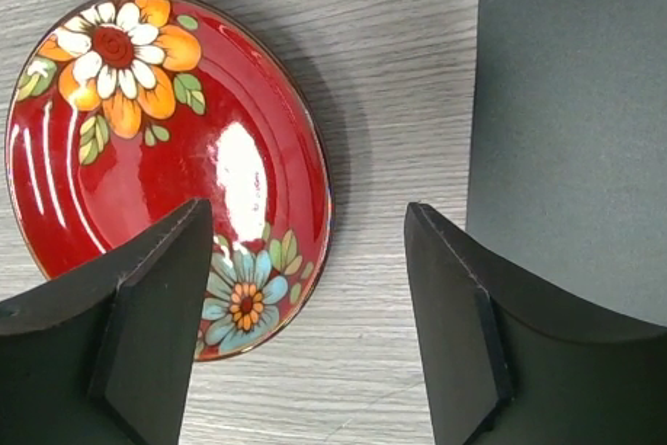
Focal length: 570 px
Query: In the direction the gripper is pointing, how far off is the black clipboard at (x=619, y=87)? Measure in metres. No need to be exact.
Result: About 0.06 metres.
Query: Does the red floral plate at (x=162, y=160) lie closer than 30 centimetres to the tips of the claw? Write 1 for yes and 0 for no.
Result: 1
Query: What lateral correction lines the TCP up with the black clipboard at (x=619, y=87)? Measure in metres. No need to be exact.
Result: Right by 0.10 metres.
